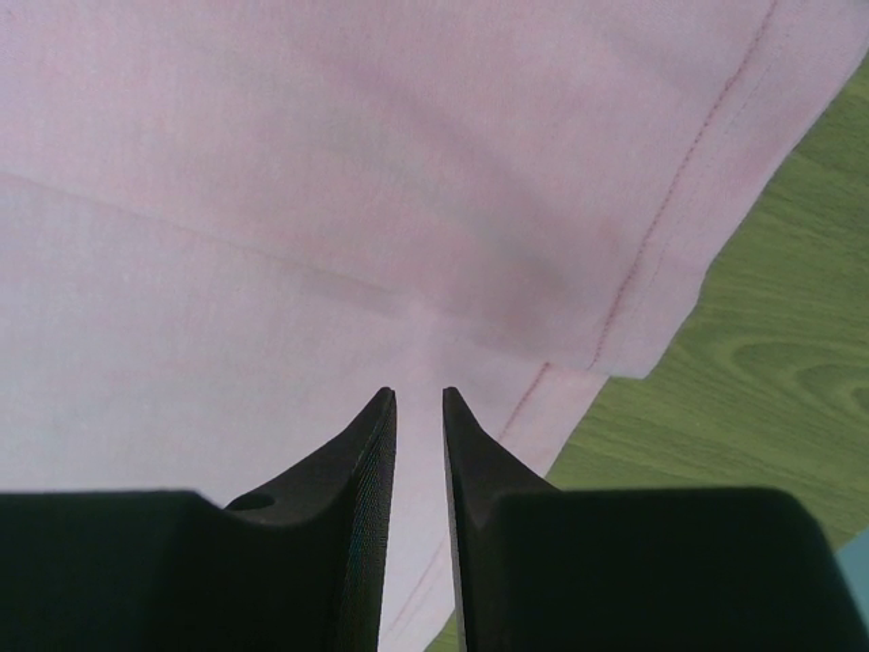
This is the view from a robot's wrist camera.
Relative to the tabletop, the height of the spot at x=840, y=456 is 0 mm.
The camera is 152 mm above the tabletop.
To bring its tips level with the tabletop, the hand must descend 35 mm.
